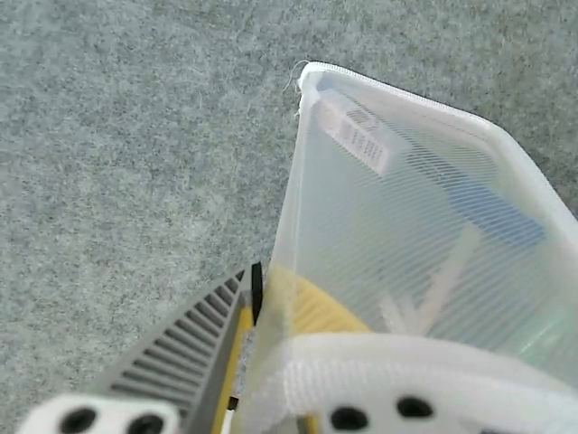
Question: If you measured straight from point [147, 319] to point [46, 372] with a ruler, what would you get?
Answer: Roughly 5.4 centimeters.

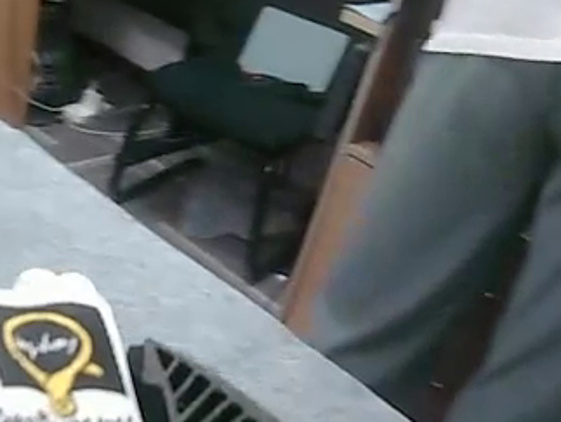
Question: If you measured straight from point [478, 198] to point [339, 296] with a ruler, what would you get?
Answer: Roughly 22.0 centimeters.

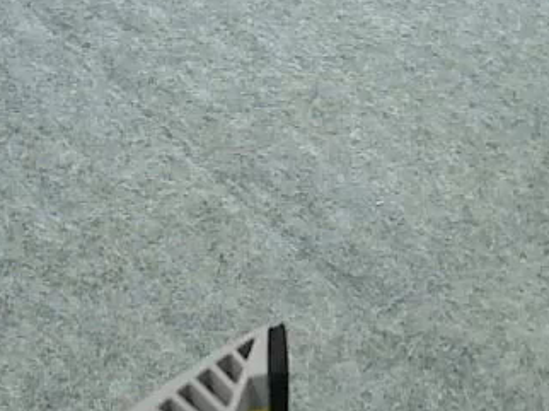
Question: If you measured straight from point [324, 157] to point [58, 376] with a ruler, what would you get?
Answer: Roughly 17.5 centimeters.

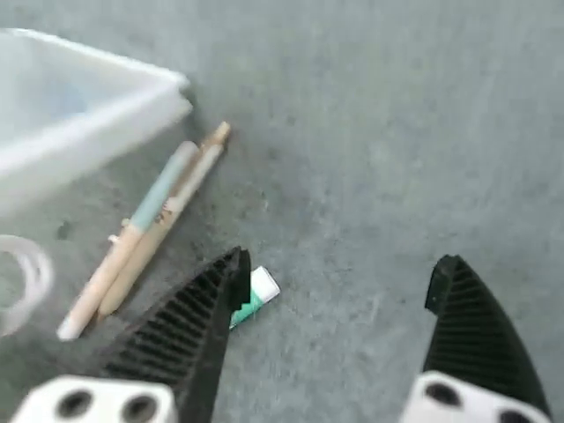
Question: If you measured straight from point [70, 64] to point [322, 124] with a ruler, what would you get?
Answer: Roughly 17.0 centimeters.

